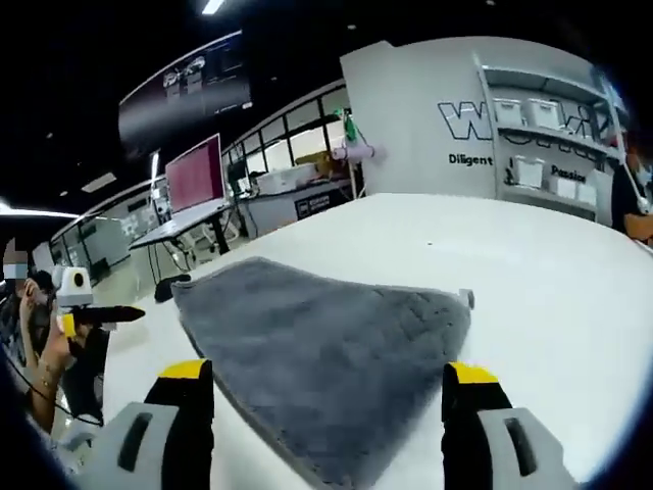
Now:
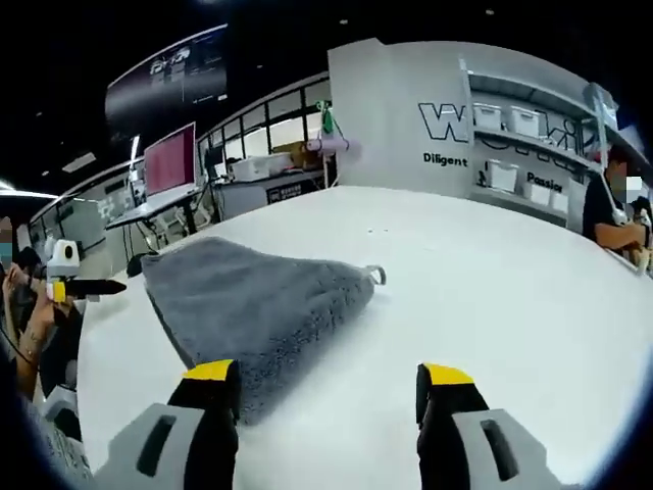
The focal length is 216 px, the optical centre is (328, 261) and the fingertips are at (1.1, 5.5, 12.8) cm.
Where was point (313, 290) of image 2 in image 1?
[413, 327]
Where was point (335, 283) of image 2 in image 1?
[438, 317]
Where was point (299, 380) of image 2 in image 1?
[406, 432]
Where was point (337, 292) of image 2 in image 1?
[445, 329]
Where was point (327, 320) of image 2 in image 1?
[441, 363]
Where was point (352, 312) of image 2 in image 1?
[459, 349]
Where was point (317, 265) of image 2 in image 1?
[407, 295]
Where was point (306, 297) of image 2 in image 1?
[407, 336]
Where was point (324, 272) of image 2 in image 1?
[420, 303]
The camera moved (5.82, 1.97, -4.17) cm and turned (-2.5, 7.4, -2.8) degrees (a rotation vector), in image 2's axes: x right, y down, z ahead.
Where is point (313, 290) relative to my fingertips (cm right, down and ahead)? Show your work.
Same point in image 1: (413, 327)
Lens distortion: too large to triangulate
Depth by eye ≈ 22.2 cm
Right of the camera = (x - centre x) * depth / focal length = (313 - 328) * 22.2 / 216 = -1.5 cm
Down from the camera = (y - centre y) * depth / focal length = (290 - 261) * 22.2 / 216 = 3.0 cm
Offset = (right, down, depth) - fingertips = (-1.5, 3.0, 22.2) - (1.1, 5.5, 12.8) = (-2.6, -2.5, 9.4) cm
If I closed now, would that point be between the fingertips? no
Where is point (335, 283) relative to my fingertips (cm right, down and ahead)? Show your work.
Same point in image 1: (438, 317)
Lens distortion: too large to triangulate
Depth by eye ≈ 22.1 cm
Right of the camera = (x - centre x) * depth / focal length = (335 - 328) * 22.1 / 216 = 0.7 cm
Down from the camera = (y - centre y) * depth / focal length = (283 - 261) * 22.1 / 216 = 2.3 cm
Offset = (right, down, depth) - fingertips = (0.7, 2.3, 22.1) - (1.1, 5.5, 12.8) = (-0.4, -3.2, 9.3) cm
If I closed now, would that point be between the fingertips? no
